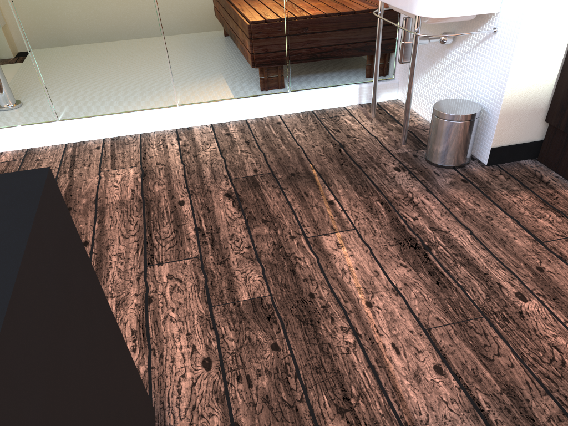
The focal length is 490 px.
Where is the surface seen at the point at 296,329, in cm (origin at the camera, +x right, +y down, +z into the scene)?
(4, 31, 158)

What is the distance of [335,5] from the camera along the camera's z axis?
280 centimetres

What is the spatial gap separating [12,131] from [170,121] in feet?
2.84

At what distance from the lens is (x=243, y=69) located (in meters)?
2.89

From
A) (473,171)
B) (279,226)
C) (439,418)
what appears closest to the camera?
(439,418)

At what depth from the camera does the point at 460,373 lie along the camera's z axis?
142 centimetres

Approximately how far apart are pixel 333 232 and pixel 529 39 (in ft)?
3.78

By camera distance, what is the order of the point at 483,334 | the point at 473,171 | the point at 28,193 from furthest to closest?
the point at 473,171 > the point at 483,334 > the point at 28,193

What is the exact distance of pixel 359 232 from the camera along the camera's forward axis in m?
2.00

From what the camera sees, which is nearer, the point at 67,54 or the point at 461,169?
the point at 461,169

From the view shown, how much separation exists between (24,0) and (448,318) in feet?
8.05

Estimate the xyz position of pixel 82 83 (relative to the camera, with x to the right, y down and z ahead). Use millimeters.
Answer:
(-1116, -825, 2719)

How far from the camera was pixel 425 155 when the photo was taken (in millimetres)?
2494

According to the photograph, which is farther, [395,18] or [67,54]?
[395,18]

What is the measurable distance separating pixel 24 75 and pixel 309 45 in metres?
1.58

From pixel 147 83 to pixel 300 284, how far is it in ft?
5.56

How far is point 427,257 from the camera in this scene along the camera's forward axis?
72.7 inches

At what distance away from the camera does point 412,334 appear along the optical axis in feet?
5.06

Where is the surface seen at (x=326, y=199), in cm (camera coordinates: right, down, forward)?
(19, -15, 222)

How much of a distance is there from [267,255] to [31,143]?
177 centimetres

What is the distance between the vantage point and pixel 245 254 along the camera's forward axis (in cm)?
191

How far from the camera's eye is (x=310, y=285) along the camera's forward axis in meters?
1.75

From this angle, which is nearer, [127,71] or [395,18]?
[127,71]
